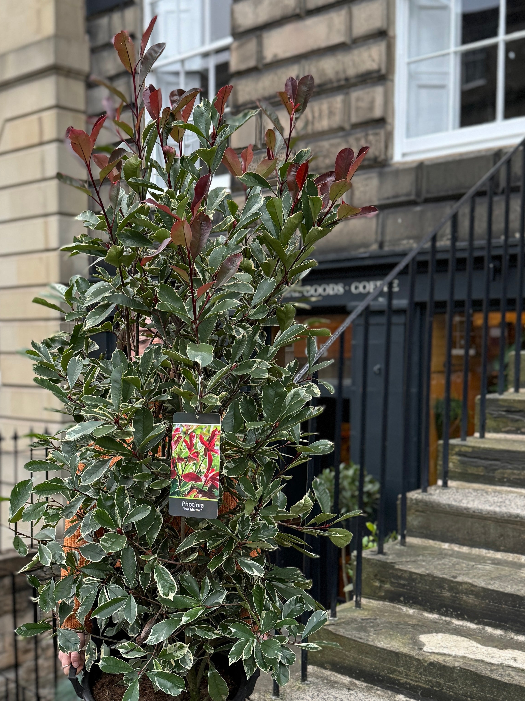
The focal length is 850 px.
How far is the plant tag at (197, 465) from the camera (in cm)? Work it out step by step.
Edges: (196, 413), (193, 517)
Actual size ≈ 25.9 cm
Size in the image = √((196 − 193)² + (517 − 413)²) = 104 px
Distance = focal length × actual size ÷ size in the image = 850 × 25.9 ÷ 104 = 211.7 cm
